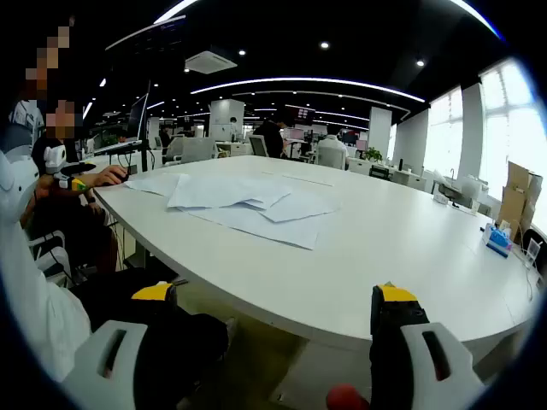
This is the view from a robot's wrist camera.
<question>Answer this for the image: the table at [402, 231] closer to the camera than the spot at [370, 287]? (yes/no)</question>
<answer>no</answer>
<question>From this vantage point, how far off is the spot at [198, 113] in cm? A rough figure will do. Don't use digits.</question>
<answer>four hundred sixty centimetres</answer>
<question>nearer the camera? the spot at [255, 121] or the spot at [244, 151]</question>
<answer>the spot at [244, 151]</answer>
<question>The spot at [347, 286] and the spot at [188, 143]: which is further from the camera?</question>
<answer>the spot at [188, 143]</answer>
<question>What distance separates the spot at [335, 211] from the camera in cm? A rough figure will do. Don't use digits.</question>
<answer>forty centimetres</answer>
